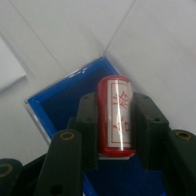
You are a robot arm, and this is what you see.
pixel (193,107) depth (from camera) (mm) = 180
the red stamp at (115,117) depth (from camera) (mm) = 92
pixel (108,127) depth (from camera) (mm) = 91
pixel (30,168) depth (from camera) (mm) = 66
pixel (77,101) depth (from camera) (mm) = 157
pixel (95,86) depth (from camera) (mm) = 164
